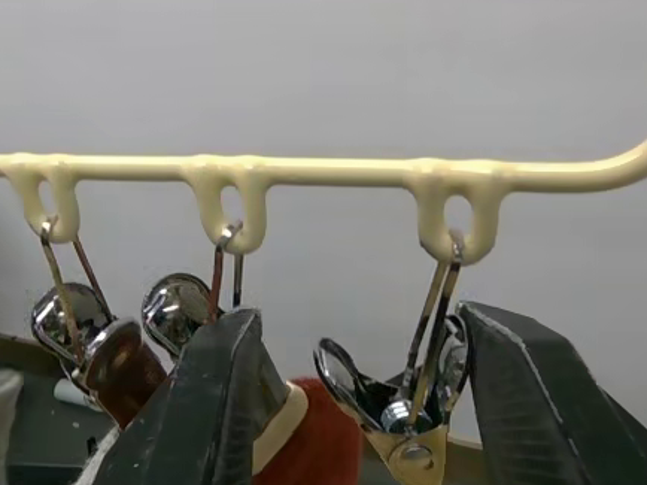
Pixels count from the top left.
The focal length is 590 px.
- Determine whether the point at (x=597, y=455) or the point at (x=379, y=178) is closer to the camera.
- the point at (x=597, y=455)
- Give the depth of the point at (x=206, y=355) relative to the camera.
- approximately 8.0cm
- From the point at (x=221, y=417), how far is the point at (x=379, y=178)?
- approximately 5.7cm
